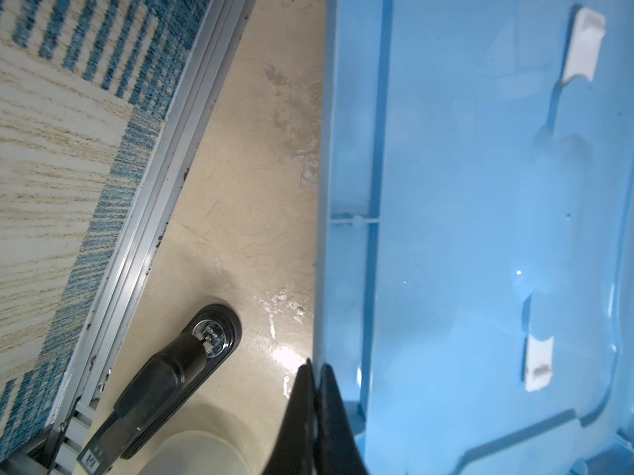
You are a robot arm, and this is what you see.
Question: How far from the surface at (x=578, y=265) is the surface at (x=315, y=405), in inches? Round it.
Answer: 6 inches

Question: What is the depth separation between the surface at (x=578, y=265) and the surface at (x=256, y=332), the farther of the two, in inches? Round it.
Answer: 3 inches

Question: Depth of the surface at (x=537, y=375) from the viewer, in inches? Round it.
Answer: 6 inches

Question: Guess how far the surface at (x=266, y=126) is from the lens. (Unit: inches) Round it.
Answer: 8 inches

Question: Along the camera's depth axis, how much farther is the surface at (x=7, y=264) than the surface at (x=540, y=197), in inches? Round it.
Answer: 3 inches

Question: Tell me the distance between the surface at (x=256, y=332) and the surface at (x=537, y=375). (Unit: inches) Round it.
Answer: 7 inches

Question: Work out how far the surface at (x=315, y=405) is from the camera's viewpoint. (Unit: inches) Round it.
Answer: 3 inches

